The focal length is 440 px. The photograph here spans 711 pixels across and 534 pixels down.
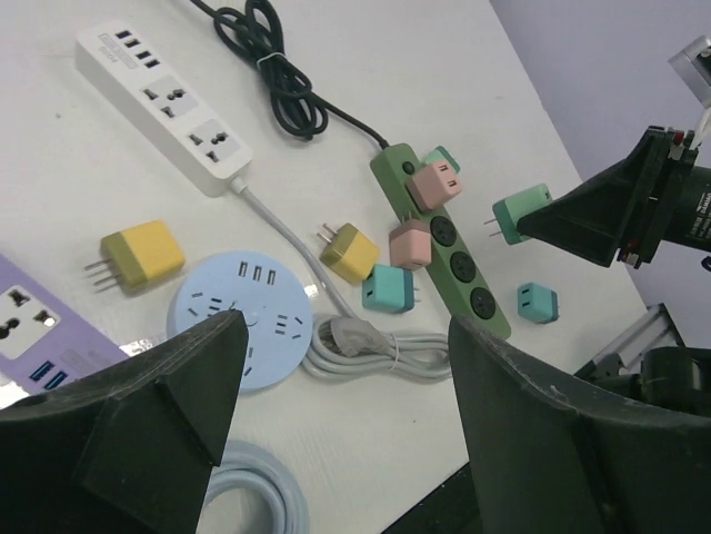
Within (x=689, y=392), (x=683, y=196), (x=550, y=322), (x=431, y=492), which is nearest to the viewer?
(x=683, y=196)

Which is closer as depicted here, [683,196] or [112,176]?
[683,196]

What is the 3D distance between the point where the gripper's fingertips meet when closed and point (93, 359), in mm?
204

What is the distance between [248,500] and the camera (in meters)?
0.313

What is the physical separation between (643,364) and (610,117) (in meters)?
0.443

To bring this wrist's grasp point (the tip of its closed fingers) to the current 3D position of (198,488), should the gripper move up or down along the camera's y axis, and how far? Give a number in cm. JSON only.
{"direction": "down", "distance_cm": 3.8}

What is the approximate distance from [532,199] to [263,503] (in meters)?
0.321

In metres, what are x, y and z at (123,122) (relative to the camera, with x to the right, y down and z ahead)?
(-0.196, -0.123, 0.357)

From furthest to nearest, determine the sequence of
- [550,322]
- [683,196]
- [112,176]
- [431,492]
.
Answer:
[550,322] → [431,492] → [112,176] → [683,196]

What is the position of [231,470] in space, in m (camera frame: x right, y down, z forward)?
(-0.084, 0.130, 0.284)

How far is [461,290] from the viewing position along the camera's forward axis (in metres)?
0.461

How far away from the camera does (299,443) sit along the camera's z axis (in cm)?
34.9

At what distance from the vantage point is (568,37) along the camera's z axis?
0.741 metres

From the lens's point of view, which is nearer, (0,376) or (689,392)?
(0,376)

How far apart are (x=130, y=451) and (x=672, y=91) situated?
83.3 cm

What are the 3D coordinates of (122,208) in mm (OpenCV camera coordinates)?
(-185, -49, 335)

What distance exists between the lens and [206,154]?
35.5 cm

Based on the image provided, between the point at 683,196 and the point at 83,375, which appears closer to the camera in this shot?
the point at 83,375

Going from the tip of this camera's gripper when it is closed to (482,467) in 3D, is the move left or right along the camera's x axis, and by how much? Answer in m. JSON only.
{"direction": "right", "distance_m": 0.034}

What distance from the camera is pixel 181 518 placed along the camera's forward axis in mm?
98

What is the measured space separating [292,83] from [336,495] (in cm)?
38.3

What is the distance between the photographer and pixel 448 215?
1.610ft

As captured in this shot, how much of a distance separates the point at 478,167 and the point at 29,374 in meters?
0.538

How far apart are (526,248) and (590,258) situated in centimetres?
26.6

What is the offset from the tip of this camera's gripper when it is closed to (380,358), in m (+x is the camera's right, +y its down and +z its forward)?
(0.023, 0.062, 0.238)

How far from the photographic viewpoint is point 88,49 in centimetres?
33.0

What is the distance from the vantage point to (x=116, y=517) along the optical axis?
2.98 inches
